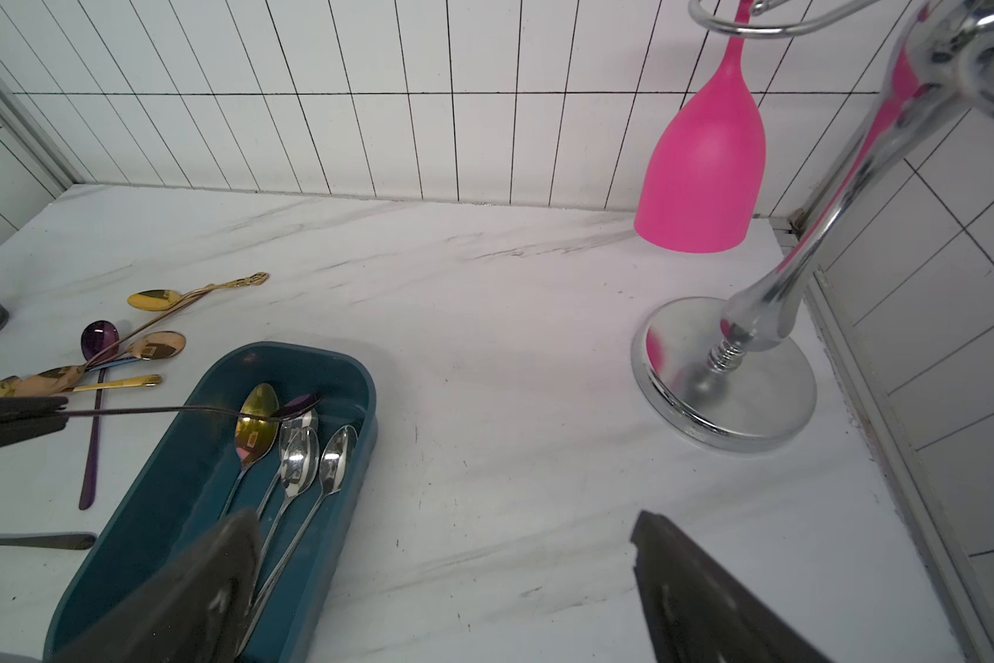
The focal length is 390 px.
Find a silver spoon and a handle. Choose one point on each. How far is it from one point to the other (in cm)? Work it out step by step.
Silver spoon: at (340, 446), depth ~ 34.7 cm
Handle: at (149, 380), depth ~ 43.3 cm
Difference across the image ~ 23.6 cm
Depth difference = 43.3 - 34.7 = 8.6 cm
Total distance = sqrt(difference across the image**2 + depth difference**2) = sqrt(23.6**2 + 8.6**2) = 25.1 cm
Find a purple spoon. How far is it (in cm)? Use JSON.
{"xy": [102, 336], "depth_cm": 45.6}
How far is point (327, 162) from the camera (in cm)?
60.3
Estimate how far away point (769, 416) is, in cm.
33.3
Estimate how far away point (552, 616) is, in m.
0.282
